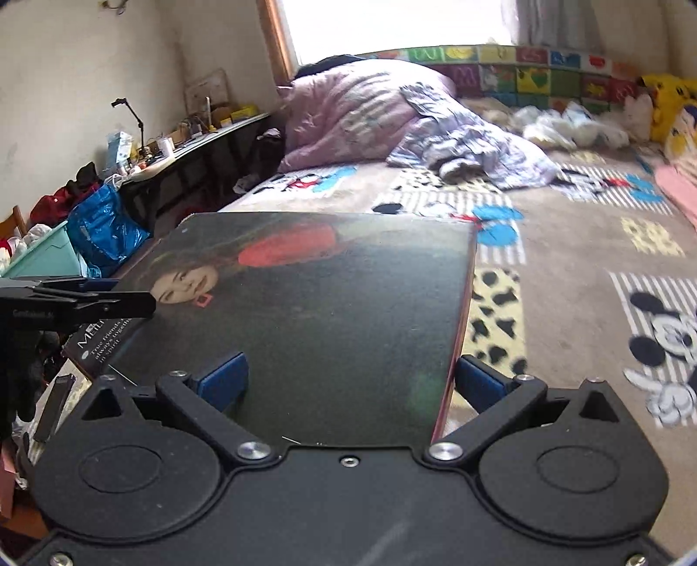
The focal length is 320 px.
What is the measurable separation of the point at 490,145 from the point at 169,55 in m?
2.105

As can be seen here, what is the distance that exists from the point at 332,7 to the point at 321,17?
0.088 meters

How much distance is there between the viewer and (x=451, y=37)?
1.177m

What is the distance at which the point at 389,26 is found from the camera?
125.9 centimetres

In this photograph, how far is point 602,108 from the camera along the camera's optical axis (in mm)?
1043

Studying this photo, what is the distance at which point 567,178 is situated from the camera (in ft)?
2.381

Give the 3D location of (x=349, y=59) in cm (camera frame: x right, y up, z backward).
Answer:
(-0.4, 98.1, -119.0)

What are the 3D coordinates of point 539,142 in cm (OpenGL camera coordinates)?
(67.3, 49.5, -93.1)

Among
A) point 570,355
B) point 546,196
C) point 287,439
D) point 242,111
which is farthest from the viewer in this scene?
point 242,111

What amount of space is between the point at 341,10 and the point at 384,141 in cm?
99.7

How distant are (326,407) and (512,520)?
9.0 centimetres

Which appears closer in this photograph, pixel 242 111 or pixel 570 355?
pixel 570 355

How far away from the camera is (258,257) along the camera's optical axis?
203mm

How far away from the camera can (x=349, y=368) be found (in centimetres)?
12.9

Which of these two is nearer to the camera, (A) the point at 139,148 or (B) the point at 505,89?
(B) the point at 505,89

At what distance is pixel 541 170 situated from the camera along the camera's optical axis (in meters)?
0.744

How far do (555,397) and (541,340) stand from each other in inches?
13.78

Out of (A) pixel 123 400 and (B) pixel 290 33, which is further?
(B) pixel 290 33

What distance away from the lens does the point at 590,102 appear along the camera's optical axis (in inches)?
41.75

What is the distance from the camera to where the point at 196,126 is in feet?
5.564

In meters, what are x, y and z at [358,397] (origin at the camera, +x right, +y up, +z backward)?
(0.003, -0.044, -0.120)

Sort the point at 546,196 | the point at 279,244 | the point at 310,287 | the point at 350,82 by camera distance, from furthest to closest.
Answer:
the point at 350,82 → the point at 546,196 → the point at 279,244 → the point at 310,287
